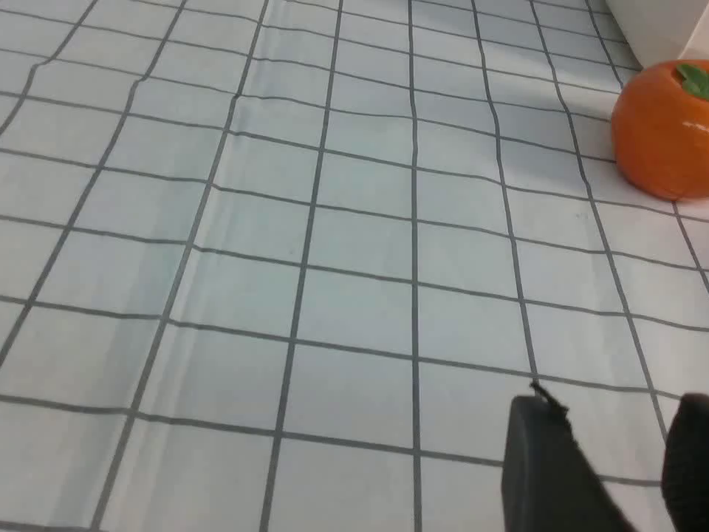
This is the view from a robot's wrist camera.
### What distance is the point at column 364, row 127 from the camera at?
Approx. 36.1 centimeters

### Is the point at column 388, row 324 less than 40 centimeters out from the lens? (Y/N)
Y

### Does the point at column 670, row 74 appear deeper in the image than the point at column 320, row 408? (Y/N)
Y

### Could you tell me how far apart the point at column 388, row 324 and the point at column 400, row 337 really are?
Approx. 0.8 centimeters

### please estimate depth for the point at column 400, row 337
Approx. 26.0 centimeters

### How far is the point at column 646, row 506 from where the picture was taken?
Approx. 22.9 centimeters

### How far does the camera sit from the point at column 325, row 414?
Approx. 22.8 centimeters

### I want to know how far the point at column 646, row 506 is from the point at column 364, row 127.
Approx. 22.6 centimeters

